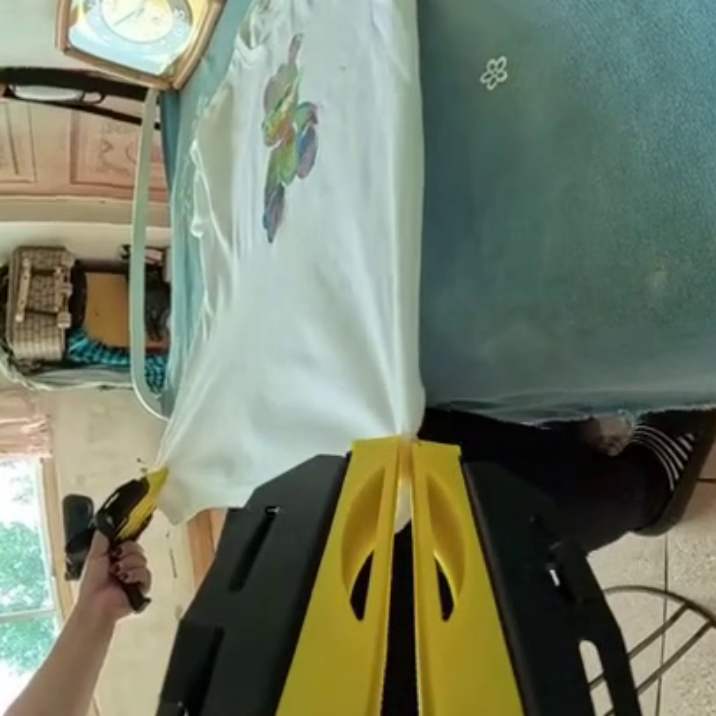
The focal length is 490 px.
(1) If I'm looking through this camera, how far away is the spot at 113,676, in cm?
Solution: It's 247.4 cm away.
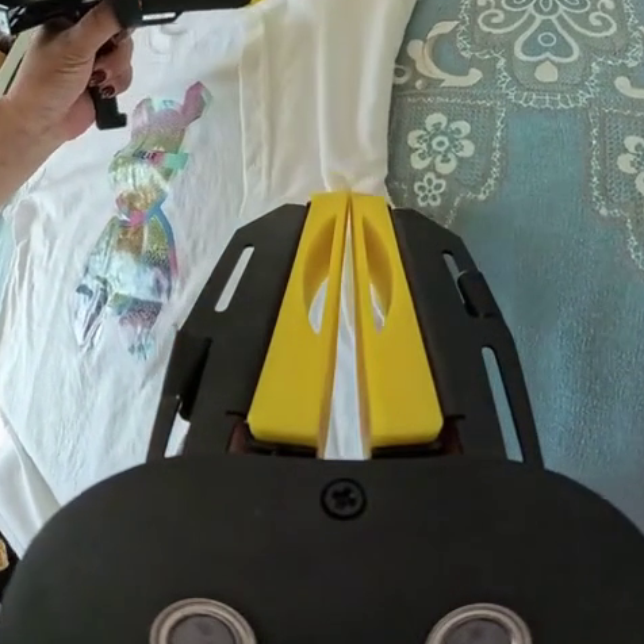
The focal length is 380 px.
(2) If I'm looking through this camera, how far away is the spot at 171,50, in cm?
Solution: It's 31.0 cm away.
